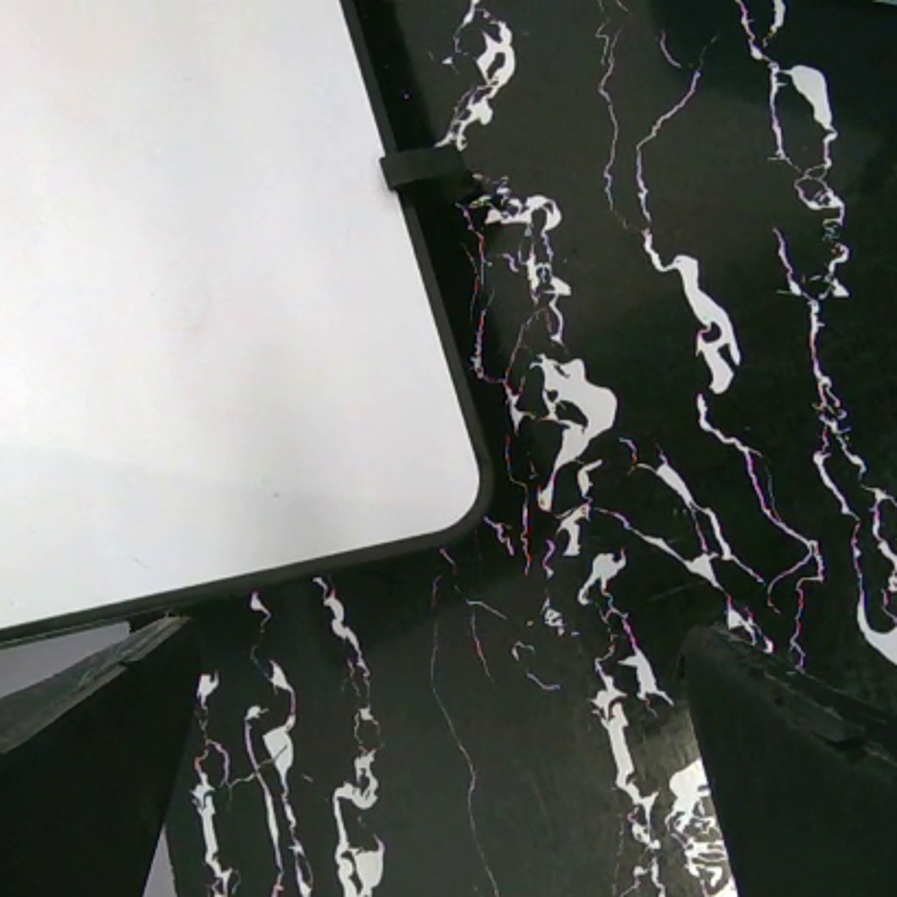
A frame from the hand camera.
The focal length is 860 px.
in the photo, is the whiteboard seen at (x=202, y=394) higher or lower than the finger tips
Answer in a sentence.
In the photo, the whiteboard seen at (x=202, y=394) appears higher than the finger tips.
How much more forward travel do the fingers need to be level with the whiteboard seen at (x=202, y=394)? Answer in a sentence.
That'd be 13.9 cm.
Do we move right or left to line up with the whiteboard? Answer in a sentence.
It's left for the whiteboard.
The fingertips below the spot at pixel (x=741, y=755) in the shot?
No.
